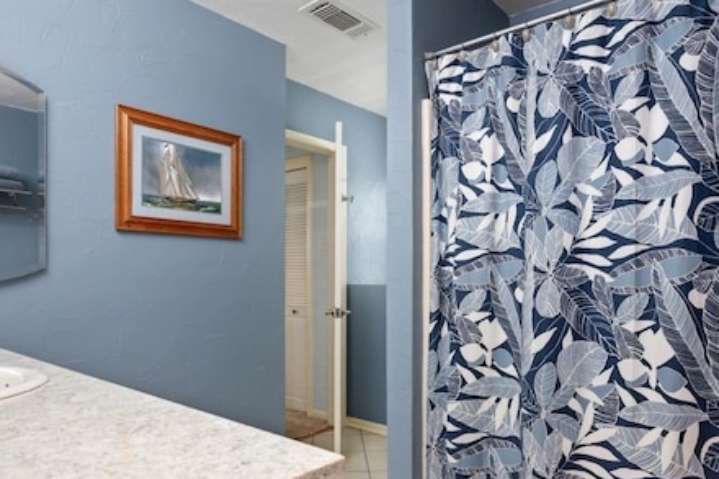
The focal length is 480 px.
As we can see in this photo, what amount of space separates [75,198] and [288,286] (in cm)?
202

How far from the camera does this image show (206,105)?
235 centimetres

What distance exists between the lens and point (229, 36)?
8.06ft

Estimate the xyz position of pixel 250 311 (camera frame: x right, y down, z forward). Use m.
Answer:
(-0.56, 0.38, 2.46)

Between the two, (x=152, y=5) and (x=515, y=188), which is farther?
(x=152, y=5)

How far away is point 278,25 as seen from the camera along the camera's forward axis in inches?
98.2

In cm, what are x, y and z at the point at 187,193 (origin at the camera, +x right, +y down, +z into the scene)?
(-79, -20, 224)

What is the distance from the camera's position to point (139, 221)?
6.78 ft

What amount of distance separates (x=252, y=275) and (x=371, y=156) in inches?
63.0

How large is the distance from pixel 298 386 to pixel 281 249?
1.52m

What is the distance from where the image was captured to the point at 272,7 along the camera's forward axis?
2341 mm

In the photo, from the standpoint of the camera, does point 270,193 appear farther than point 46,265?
Yes

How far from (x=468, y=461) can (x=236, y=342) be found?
4.22 feet

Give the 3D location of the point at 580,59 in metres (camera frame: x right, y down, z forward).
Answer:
(0.67, -0.54, 1.47)

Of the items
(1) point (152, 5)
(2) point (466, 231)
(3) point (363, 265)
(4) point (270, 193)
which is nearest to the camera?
(2) point (466, 231)

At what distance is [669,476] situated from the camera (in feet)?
3.94

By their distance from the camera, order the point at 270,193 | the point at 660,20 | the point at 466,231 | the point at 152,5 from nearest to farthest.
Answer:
the point at 660,20
the point at 466,231
the point at 152,5
the point at 270,193

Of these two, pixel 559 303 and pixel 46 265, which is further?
pixel 46 265

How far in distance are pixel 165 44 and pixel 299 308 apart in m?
2.05

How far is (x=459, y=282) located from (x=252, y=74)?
1598 mm

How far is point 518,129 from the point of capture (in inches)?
62.9

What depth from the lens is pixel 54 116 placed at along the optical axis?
6.10 ft

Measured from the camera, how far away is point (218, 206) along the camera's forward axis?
2355mm
